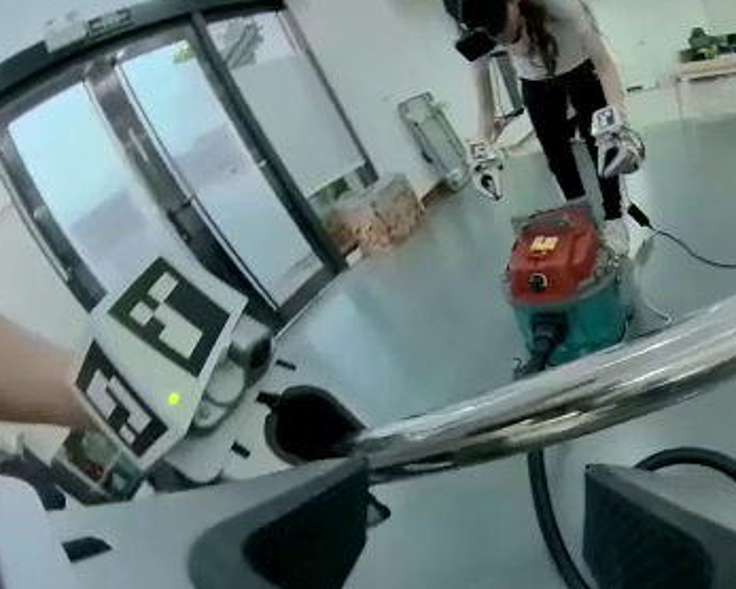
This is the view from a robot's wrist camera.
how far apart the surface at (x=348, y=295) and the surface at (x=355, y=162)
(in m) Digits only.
1.66

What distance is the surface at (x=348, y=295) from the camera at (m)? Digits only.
2.60

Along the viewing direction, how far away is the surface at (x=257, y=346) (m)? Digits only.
0.20

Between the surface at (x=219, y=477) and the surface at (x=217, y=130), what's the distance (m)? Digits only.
3.02

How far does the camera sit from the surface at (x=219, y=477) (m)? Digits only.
0.16

